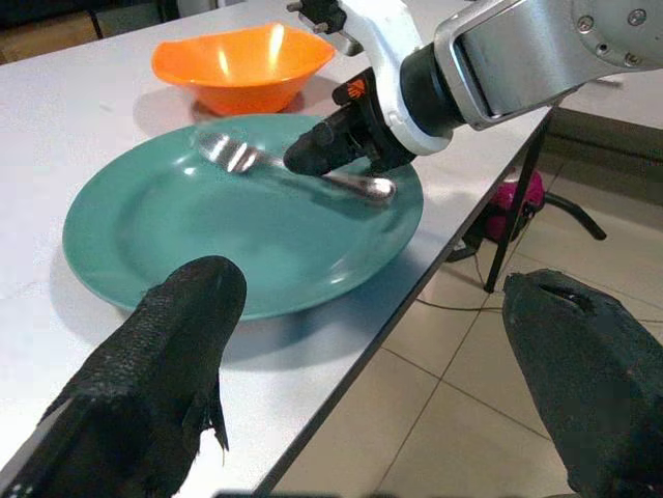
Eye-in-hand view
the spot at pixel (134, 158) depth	308 millimeters
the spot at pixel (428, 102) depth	205 millimeters
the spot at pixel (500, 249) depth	1060 millimeters
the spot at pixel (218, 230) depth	285 millimeters
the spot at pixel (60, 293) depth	252 millimeters
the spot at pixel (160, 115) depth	435 millimeters
